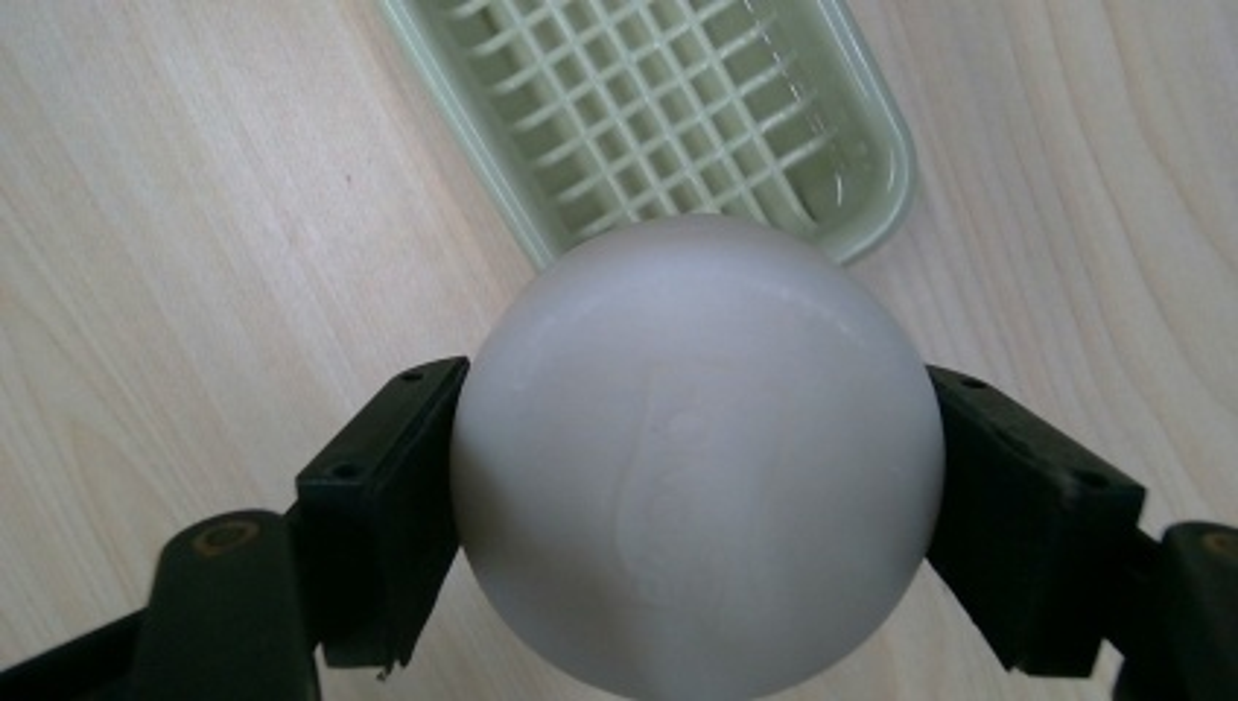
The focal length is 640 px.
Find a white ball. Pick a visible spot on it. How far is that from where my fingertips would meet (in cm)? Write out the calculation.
Where the fingertips would meet: pixel (667, 399), depth ≈ 11.2 cm
White ball: pixel (699, 445), depth ≈ 7.1 cm
Ahead = object depth - fingertip depth = 7.1 - 11.2 = -4.1 cm
Right of the fingertips ≈ 0.0 cm
Down from the fingertips ≈ 0.2 cm
Total distance = √(ahead² + right² + down²) = √((-4.1)² + 0.0² + 0.2²) = 4.1 cm
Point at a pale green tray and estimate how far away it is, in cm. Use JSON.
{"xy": [643, 109], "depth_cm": 15.0}
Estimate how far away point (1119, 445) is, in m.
0.176
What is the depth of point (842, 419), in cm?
7.2
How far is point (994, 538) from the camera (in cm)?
7.4
